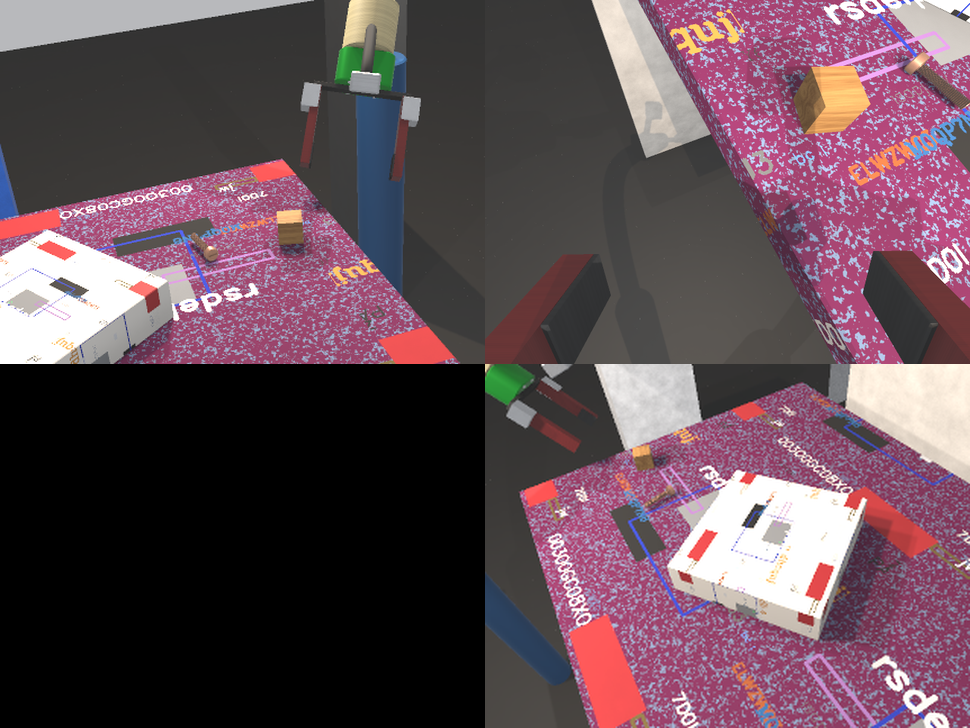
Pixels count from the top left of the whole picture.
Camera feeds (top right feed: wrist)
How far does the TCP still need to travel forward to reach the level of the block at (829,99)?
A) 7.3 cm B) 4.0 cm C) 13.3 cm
A

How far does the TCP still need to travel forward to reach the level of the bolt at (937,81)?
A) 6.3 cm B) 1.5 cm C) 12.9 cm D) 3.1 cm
C

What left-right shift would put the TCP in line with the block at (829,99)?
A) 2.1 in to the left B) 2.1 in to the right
B

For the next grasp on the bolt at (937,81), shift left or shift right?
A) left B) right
B

